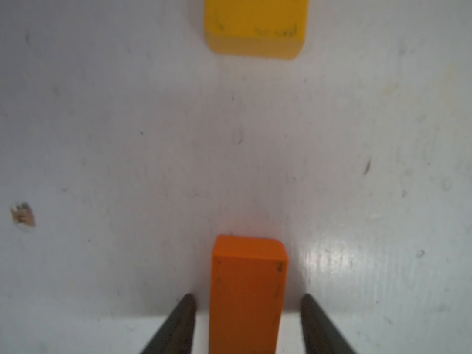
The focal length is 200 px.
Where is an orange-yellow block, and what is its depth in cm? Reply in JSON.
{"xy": [248, 260], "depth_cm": 7.0}
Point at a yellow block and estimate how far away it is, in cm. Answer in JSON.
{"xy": [254, 20], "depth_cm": 5.8}
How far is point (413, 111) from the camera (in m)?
0.074
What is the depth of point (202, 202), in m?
0.082
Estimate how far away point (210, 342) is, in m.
0.077
